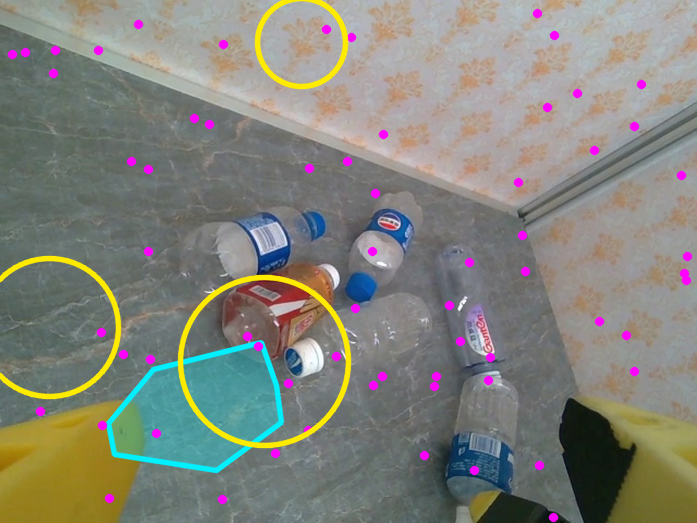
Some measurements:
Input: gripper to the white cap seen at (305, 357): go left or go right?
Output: left
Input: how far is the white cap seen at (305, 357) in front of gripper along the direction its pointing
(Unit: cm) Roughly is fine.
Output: 22 cm
